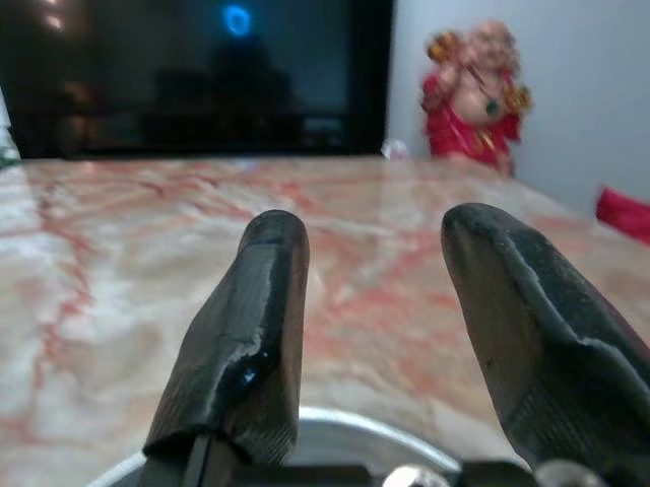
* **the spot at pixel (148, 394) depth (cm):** 22.6
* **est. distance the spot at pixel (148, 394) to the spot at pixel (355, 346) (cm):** 12.7
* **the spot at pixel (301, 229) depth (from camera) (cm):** 9.2
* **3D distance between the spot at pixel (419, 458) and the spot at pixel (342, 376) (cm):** 9.1
